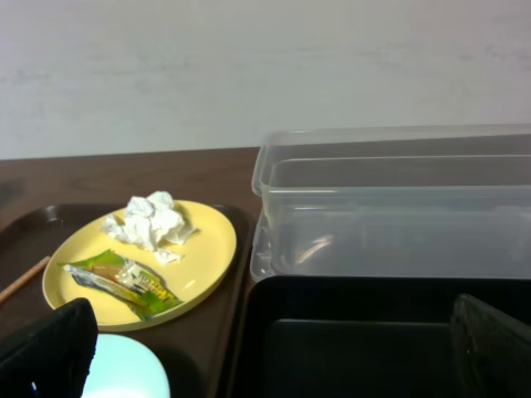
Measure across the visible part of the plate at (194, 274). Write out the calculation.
Actual size ≈ 17.9 cm
Edge pixels: (43, 287), (234, 249)
Size in pixels = √((234 - 43)² + (287 - 249)²) = 195 px
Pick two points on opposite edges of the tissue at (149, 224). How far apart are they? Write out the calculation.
Actual size ≈ 6.3 cm
Edge pixels: (139, 245), (167, 193)
Size in pixels = √((167 - 139)² + (245 - 193)²) = 59 px
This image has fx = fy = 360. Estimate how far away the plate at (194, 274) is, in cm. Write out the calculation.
Distance from the camera = focal length · actual size / size in pixels = 360 · 17.9 / 195 = 33.0 cm
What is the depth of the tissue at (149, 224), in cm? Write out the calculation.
Distance from the camera = focal length · actual size / size in pixels = 360 · 6.3 / 59 = 38.4 cm
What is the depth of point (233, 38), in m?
0.534
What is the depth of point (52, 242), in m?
0.413
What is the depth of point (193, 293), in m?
0.326
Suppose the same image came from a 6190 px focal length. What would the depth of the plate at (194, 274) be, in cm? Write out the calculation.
Distance from the camera = focal length · actual size / size in pixels = 6190 · 17.9 / 195 = 568.2 cm
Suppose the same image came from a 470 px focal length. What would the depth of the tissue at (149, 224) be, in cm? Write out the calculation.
Distance from the camera = focal length · actual size / size in pixels = 470 · 6.3 / 59 = 50.2 cm
